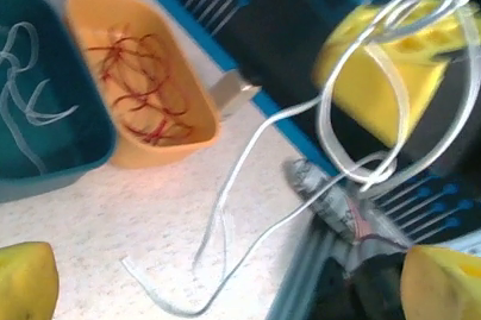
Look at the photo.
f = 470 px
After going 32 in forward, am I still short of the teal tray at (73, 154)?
No.
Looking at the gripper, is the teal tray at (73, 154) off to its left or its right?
left
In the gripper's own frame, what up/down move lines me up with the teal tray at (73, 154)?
8.3 in down.
